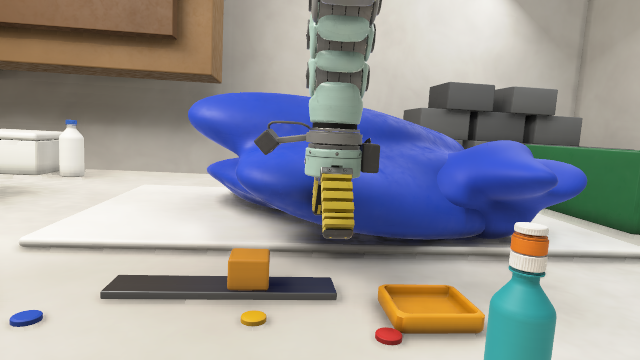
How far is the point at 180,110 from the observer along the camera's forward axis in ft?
8.902

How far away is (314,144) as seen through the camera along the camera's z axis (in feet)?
1.599

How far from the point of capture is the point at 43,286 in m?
0.501

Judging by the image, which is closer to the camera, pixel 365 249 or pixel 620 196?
pixel 365 249

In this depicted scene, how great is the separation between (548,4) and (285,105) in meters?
2.953

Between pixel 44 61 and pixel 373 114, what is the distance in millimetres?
2014

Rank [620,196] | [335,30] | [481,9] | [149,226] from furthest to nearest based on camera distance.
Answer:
1. [481,9]
2. [620,196]
3. [149,226]
4. [335,30]

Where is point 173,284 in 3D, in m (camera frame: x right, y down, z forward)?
(-0.182, 0.130, 0.504)

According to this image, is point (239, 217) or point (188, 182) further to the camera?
point (188, 182)

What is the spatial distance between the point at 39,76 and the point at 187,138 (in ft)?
3.233

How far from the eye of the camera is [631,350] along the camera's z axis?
0.421 meters

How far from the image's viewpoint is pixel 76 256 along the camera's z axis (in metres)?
0.616

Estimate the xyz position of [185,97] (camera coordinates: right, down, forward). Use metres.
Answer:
(-0.896, -0.550, 2.706)

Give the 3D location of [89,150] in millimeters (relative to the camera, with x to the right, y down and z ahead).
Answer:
(-1522, -195, 2682)

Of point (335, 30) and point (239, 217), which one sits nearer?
point (335, 30)

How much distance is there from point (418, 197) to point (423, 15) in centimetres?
249.2

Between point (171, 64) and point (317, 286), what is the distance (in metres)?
1.937

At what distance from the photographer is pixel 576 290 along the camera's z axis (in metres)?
0.586

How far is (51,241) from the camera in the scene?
64.1cm

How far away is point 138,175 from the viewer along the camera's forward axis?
1.571 meters

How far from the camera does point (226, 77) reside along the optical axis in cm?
271.9

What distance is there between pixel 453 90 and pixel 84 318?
2.047 metres

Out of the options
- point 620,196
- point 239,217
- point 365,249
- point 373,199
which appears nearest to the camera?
point 373,199
